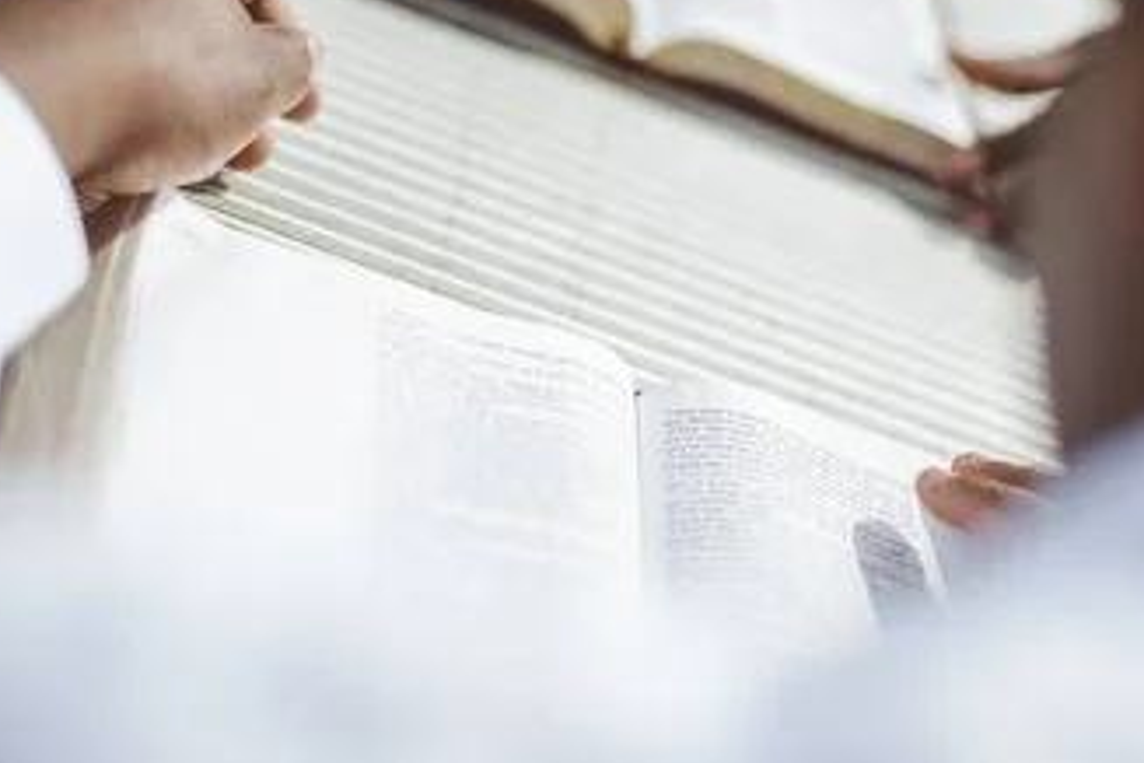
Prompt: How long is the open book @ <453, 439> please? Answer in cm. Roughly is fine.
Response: 28 cm.

